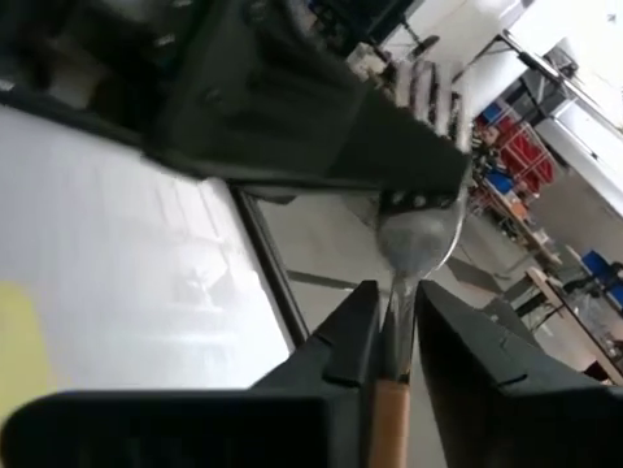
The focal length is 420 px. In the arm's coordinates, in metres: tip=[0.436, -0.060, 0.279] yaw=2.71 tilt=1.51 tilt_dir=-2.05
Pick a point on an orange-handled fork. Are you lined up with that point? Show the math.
Orange-handled fork: pixel (410, 241)
Spot straight below the gripper: below the image
Gap right in the image ≈ -0.011 m
Gap up in the image ≈ 0.007 m
Image right, in the arm's axes = (cos(yaw), sin(yaw)) = (cos(2.71), sin(2.71)) = (-0.908, 0.418)
Image up, in the arm's axes = (-sin(yaw), cos(yaw)) = (-0.418, -0.908)
Move = gap right × image right + gap up × image up = -0.011 × (-0.908, 0.418) + 0.007 × (-0.418, -0.908) = (0.007, -0.011) m
Target = tip + move = (0.436, -0.060) + (0.007, -0.011) = (0.443, -0.071) m
Length of the move = √(0.007² + (-0.011)²) = 0.013 m
Lined up (within 0.02 m)? 0.013 < 0.02, so yes
